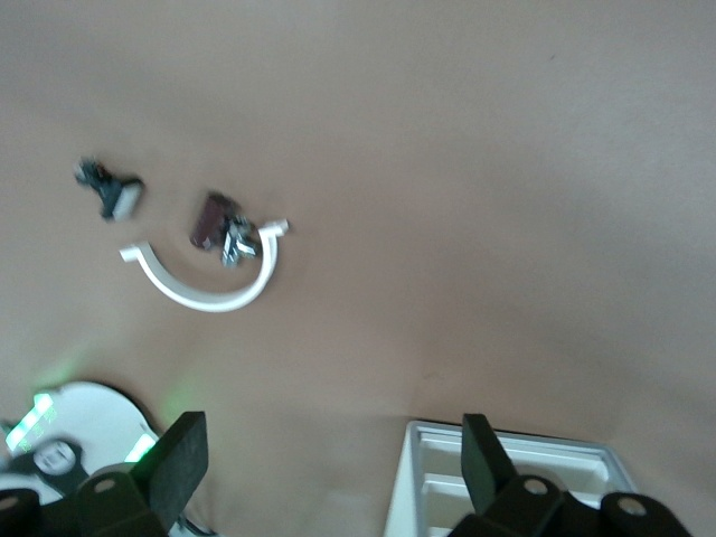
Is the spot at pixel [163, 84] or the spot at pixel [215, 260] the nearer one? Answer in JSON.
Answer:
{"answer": "spot at pixel [163, 84]"}
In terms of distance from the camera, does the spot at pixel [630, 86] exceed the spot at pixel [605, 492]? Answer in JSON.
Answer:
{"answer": false}
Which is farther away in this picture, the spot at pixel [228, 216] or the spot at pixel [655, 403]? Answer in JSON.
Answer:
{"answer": "spot at pixel [655, 403]"}
